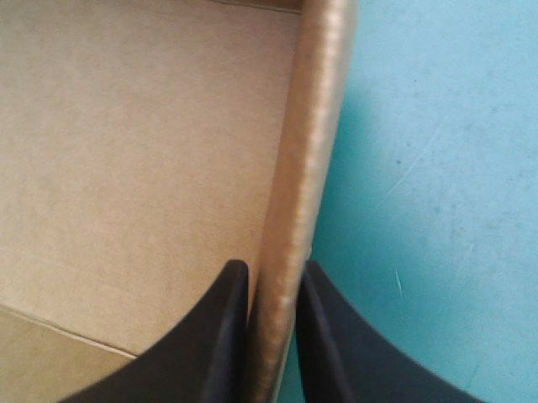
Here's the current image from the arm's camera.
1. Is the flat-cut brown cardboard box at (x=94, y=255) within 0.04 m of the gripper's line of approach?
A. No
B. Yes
A. No
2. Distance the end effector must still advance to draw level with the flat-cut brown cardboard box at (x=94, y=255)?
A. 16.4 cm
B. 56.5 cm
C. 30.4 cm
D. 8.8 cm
D. 8.8 cm
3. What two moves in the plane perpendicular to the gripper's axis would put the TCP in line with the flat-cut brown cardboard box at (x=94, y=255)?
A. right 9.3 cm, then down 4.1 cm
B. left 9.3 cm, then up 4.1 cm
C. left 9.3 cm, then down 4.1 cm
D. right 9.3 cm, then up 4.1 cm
C. left 9.3 cm, then down 4.1 cm
